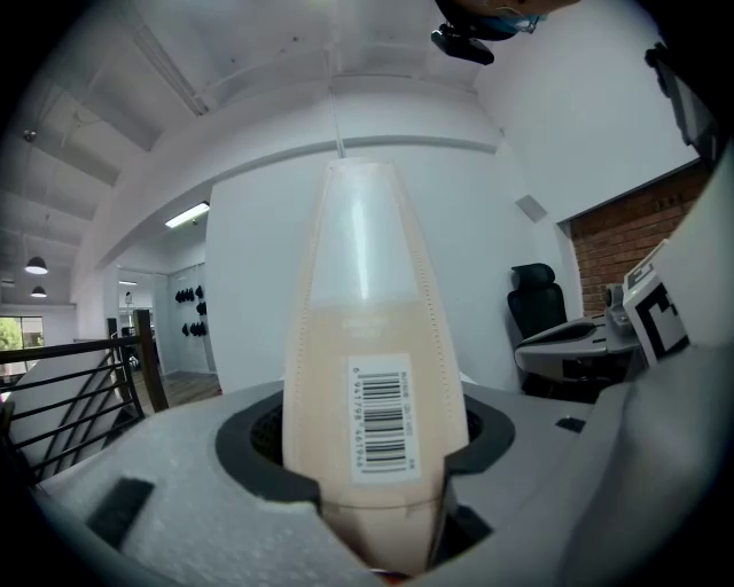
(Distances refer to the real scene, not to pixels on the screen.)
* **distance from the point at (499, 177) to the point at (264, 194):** 172.0cm
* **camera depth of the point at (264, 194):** 94.8cm
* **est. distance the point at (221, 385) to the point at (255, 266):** 83.1cm
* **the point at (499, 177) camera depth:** 100.3cm
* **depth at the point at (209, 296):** 89.8cm
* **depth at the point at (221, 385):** 86.4cm
